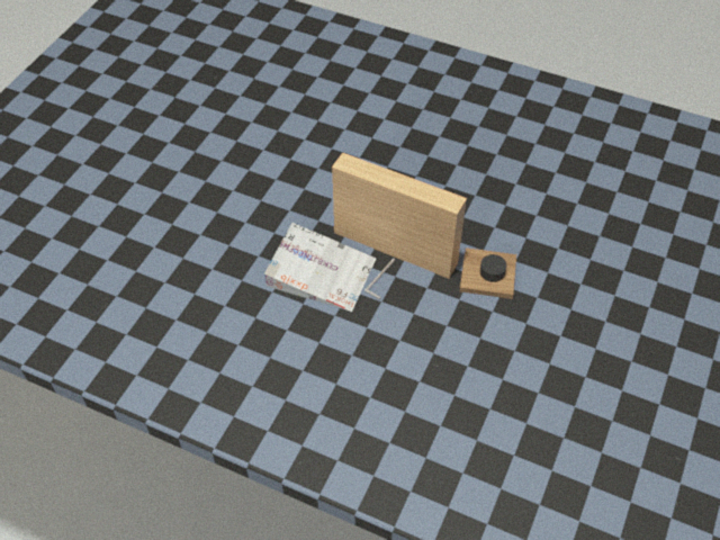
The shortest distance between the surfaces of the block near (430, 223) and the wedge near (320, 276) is 1.4 cm.
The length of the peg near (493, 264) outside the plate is 1.6 cm.
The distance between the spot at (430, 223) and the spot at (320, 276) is 16.0 cm.
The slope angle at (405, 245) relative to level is 90 degrees.
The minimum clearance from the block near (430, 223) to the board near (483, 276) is 0.7 cm.
